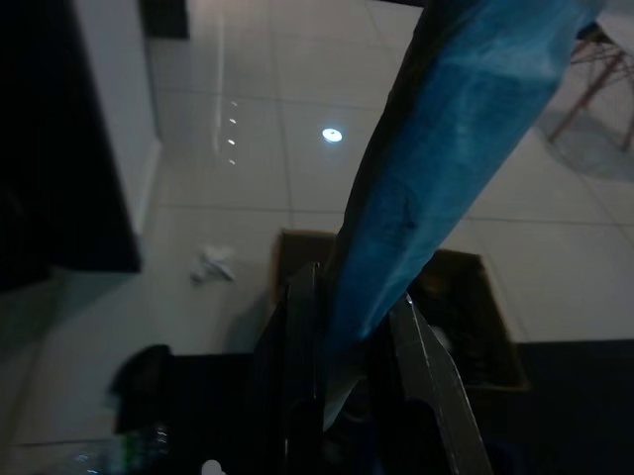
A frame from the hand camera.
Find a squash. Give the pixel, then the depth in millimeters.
squash not found
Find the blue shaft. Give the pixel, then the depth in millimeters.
<436, 168>, 57mm
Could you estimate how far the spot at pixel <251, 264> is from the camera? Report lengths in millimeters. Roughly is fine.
859
